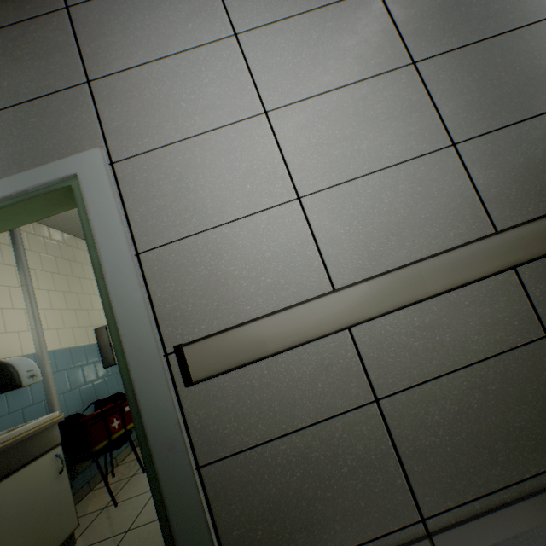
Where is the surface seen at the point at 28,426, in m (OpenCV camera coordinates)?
(-1.77, 1.11, 1.97)

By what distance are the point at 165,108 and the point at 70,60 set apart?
1.97 feet

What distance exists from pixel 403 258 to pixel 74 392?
3.86 metres

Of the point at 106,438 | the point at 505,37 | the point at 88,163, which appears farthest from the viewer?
the point at 106,438

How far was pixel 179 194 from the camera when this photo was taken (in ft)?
4.38

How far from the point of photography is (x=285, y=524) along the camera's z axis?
1.12 meters

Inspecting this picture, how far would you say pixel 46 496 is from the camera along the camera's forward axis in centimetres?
197

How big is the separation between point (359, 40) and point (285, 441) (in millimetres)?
2007

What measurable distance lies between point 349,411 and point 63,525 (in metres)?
2.41

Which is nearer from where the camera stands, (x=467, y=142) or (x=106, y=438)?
(x=467, y=142)

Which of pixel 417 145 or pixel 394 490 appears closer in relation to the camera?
pixel 394 490

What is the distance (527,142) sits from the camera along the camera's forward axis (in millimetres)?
1344

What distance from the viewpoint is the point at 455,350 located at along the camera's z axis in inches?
47.6

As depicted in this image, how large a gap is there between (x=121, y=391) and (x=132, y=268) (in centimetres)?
372

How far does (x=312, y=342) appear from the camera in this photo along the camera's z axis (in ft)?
4.01

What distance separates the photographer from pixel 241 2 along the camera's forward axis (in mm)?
1486

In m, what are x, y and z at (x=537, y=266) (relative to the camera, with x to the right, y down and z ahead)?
(1.21, -0.03, 1.26)

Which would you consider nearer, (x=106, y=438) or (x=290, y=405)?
(x=290, y=405)

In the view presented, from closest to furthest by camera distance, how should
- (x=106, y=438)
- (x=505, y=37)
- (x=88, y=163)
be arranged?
1. (x=88, y=163)
2. (x=505, y=37)
3. (x=106, y=438)

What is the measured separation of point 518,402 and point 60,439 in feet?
10.1

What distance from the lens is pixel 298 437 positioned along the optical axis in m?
1.17

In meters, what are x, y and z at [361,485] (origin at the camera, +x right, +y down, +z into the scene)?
(0.37, 0.88, 1.14)

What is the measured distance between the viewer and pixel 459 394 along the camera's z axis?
118cm
